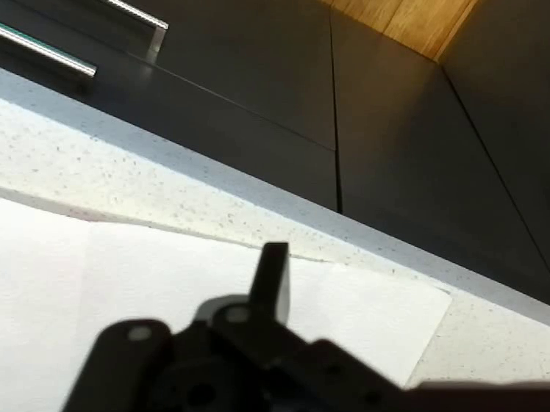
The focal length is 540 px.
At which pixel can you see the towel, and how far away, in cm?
(6, 292), 45.8 cm

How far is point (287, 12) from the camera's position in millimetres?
976

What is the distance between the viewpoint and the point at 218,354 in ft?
0.373

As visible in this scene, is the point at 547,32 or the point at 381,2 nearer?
the point at 547,32

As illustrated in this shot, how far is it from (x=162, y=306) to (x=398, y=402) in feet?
1.351

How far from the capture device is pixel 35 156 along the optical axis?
41.5 cm

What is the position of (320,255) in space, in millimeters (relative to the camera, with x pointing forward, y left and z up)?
(452, -38, -42)

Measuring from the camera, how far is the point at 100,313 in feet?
1.549

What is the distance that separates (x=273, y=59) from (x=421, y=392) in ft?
2.327

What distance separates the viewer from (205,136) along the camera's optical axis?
517 millimetres

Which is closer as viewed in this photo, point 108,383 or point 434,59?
point 108,383

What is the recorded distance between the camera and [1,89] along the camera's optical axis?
0.397 metres

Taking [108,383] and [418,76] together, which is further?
[418,76]

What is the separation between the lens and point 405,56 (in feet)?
3.753

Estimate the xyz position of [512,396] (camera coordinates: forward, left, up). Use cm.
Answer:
(9.1, -4.2, -3.4)

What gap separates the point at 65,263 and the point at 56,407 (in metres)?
0.176

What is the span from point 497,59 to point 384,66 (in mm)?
210

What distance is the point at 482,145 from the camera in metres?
0.883
